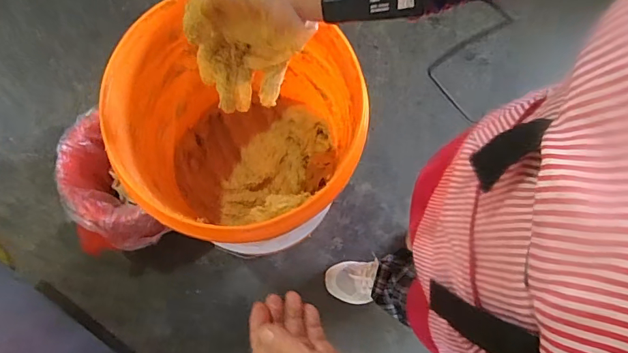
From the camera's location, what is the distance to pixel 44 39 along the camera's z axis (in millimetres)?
1223

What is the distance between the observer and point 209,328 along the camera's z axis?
1119 mm

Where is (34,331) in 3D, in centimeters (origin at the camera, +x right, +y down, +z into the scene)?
(-49.8, 27.6, 77.5)

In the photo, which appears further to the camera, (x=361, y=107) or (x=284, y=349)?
(x=361, y=107)

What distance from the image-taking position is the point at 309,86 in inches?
28.00

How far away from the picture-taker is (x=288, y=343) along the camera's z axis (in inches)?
13.07

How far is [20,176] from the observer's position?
3.821ft

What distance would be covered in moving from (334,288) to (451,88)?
0.651 meters

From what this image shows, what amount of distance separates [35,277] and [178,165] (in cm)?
63.2

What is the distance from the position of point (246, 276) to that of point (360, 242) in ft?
1.017

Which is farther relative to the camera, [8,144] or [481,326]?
[8,144]

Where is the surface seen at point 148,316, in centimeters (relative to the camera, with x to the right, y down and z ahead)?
(-41.7, 35.3, 111.2)

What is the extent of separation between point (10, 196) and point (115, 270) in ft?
1.129

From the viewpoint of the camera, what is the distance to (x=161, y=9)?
1.715ft

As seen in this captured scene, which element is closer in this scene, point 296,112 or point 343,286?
point 296,112

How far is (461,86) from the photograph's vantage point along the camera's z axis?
4.193ft

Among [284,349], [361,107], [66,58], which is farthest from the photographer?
[66,58]

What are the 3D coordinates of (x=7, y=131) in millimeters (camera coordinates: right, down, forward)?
(-854, -124, 1192)

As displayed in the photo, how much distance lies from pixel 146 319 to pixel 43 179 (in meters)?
0.477

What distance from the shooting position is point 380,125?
126.9 cm

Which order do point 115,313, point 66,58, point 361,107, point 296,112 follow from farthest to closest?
1. point 66,58
2. point 115,313
3. point 296,112
4. point 361,107

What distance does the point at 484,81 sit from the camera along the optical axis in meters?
1.268

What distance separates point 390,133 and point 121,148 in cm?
88.2
